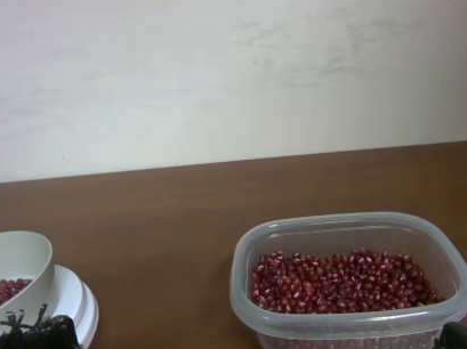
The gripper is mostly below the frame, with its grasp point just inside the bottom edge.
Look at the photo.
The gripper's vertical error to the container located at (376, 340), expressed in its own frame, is 10.5 cm down.
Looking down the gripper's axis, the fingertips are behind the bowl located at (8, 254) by 20.2 cm.
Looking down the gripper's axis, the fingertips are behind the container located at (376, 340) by 10.5 cm.
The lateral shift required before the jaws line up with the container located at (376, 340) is 7.3 cm right.
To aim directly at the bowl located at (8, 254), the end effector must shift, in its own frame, down.
